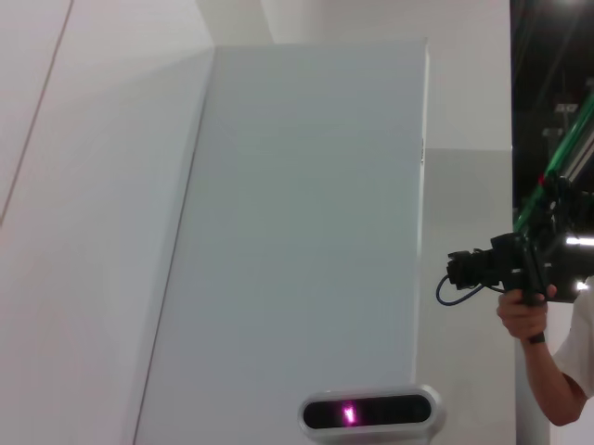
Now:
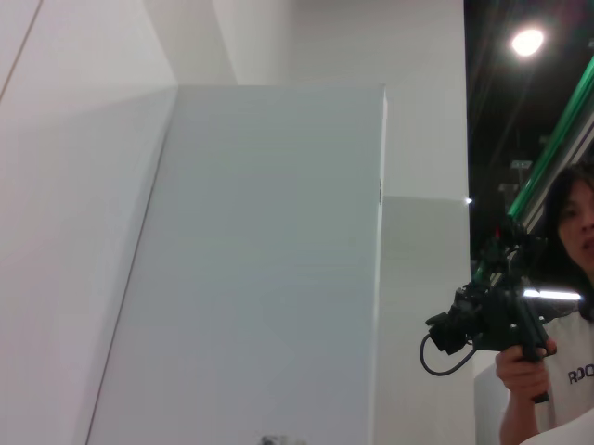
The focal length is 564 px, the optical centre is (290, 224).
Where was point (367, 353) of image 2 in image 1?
[411, 313]
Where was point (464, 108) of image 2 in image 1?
[507, 53]
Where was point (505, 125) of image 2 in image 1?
[550, 67]
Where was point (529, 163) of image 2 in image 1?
[575, 107]
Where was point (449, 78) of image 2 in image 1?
[492, 21]
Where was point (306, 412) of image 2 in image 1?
[352, 369]
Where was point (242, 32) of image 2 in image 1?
out of view
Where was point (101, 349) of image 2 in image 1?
[155, 312]
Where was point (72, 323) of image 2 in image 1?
[128, 288]
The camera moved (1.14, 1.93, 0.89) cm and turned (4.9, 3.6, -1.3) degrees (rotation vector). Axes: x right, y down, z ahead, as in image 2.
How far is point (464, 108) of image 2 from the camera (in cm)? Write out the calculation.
Match in image 1: (507, 53)
Lens distortion: small
Corrected for the turn = (507, 53) rotated by (-4.9, -3.6, 1.3) degrees = (466, 112)
Shift in y = 112 − 108 = 4 px, too small to triangulate
Depth ≈ 244.2 cm
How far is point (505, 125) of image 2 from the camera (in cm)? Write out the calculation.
Match in image 1: (550, 67)
Lens distortion: small
Corrected for the turn = (550, 67) rotated by (-4.9, -3.6, 1.3) degrees = (507, 126)
Shift in x = 507 − 505 = 2 px, too small to triangulate
Depth ≈ 515.0 cm
